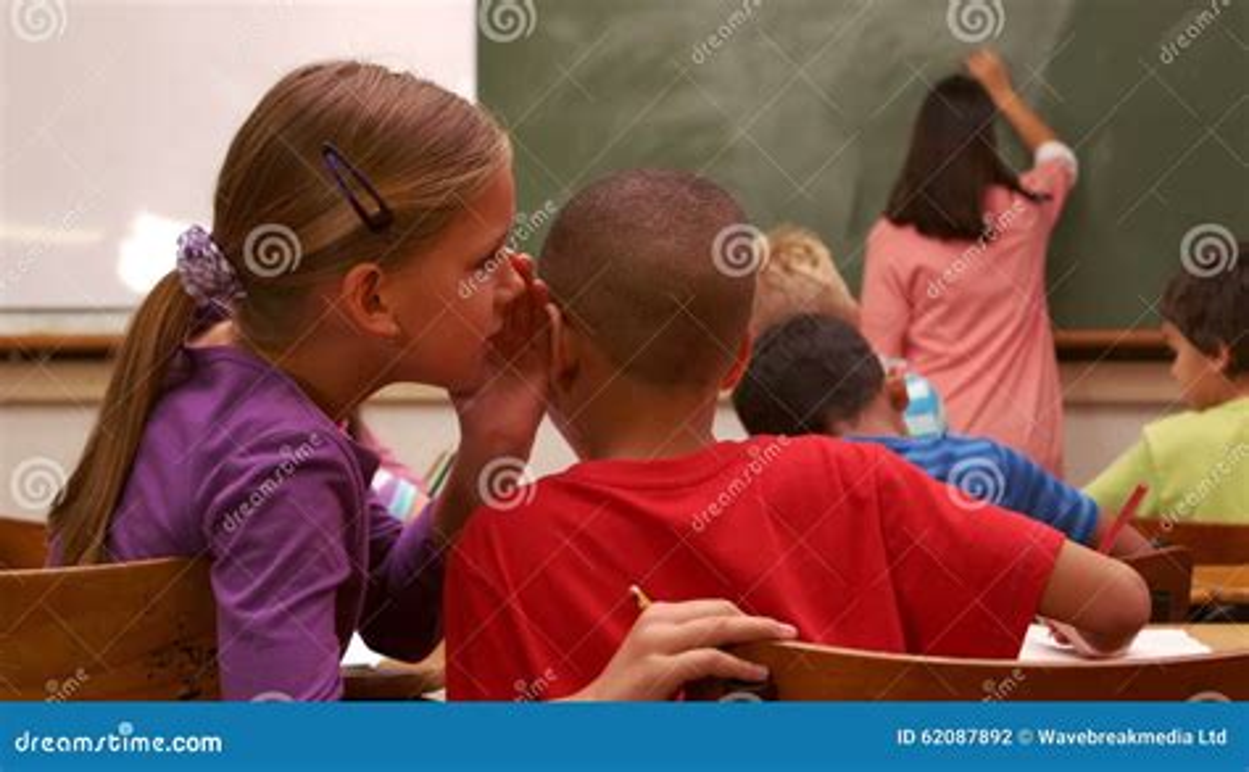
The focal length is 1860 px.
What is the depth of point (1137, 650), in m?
1.791
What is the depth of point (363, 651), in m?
1.877
